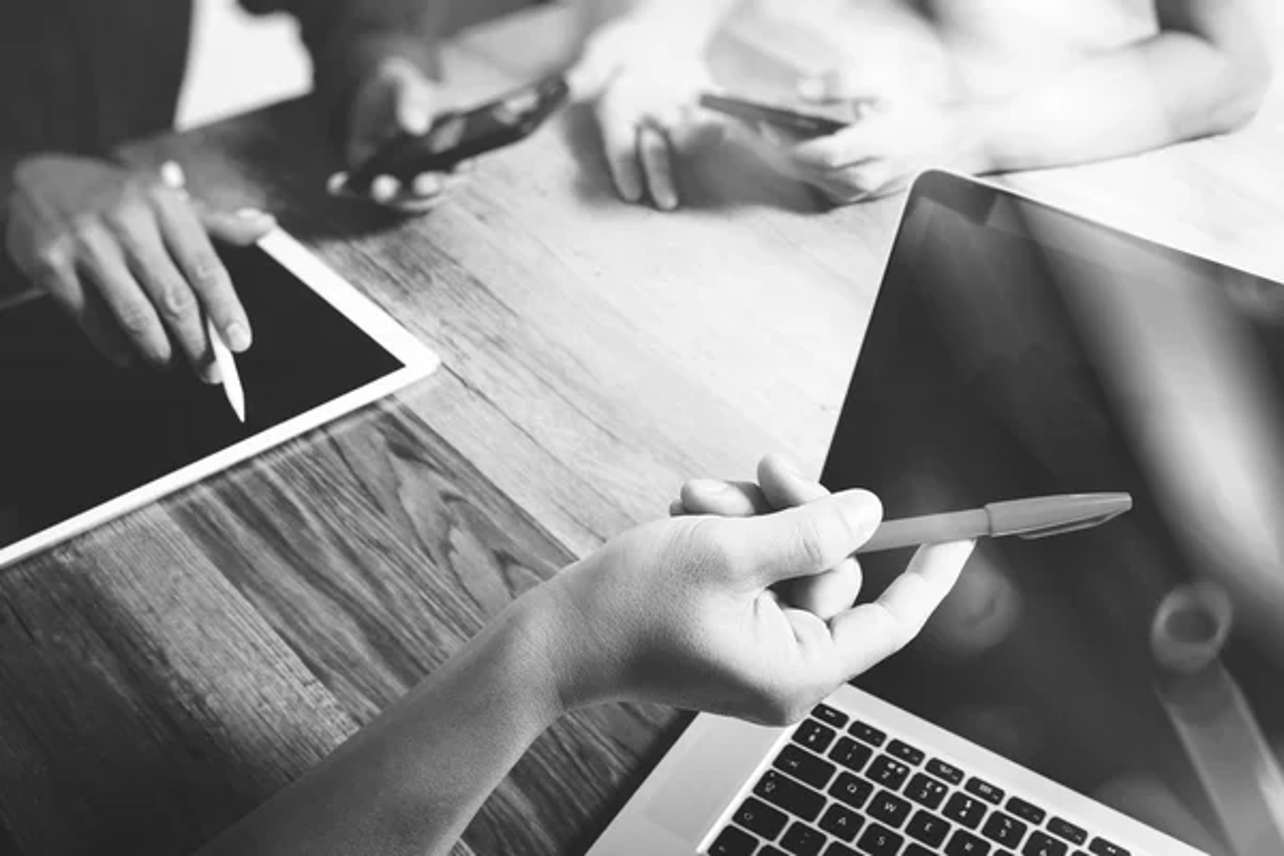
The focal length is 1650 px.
The range from the camera to the white pen at pixel column 210, row 330 is 81.0cm.
